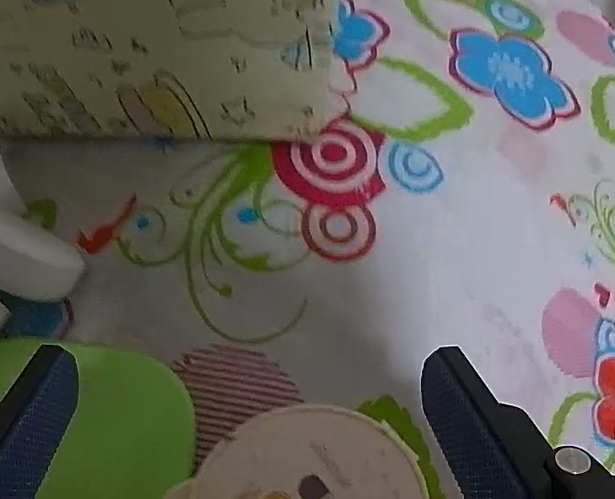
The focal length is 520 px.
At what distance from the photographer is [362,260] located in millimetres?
201

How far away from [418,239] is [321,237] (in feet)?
0.130

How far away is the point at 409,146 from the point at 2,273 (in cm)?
17.7

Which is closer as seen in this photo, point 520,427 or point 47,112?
point 520,427

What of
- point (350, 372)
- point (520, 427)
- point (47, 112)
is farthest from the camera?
point (47, 112)

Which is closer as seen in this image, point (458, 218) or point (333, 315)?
point (333, 315)

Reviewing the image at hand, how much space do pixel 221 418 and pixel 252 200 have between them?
0.089m

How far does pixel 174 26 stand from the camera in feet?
0.536

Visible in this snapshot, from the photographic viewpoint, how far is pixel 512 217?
0.218 metres

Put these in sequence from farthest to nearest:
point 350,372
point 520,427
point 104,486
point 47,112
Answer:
point 47,112
point 350,372
point 104,486
point 520,427

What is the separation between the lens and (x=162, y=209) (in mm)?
203

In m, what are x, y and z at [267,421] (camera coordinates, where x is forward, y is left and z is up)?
(0.152, 0.011, -0.053)

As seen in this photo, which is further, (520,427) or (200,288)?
(200,288)

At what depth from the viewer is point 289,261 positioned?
19.8 centimetres

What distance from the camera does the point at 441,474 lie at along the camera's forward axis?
6.33 inches

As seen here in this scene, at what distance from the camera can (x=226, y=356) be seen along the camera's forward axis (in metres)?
0.177

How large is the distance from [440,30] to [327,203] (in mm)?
151

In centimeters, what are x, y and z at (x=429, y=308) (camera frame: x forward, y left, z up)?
(19.2, -4.6, -2.3)

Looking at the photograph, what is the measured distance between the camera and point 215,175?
0.216 m

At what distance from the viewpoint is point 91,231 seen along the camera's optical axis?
19.6cm

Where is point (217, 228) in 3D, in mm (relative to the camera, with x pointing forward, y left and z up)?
(201, 35, 8)

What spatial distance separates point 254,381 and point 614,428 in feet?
0.469

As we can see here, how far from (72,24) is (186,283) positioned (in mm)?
105
